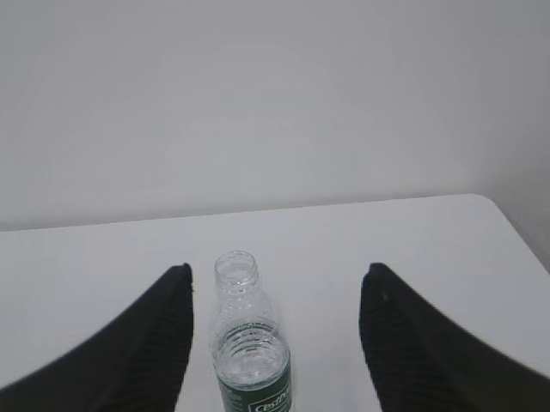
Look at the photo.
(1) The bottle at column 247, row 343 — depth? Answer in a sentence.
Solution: The z-distance from the camera to the bottle at column 247, row 343 is 30.4 centimeters.
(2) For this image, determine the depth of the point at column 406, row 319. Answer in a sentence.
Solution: From the lens, the point at column 406, row 319 is about 8.8 centimeters away.
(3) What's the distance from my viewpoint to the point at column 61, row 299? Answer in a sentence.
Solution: The camera sees the point at column 61, row 299 at a depth of 50.3 centimeters.
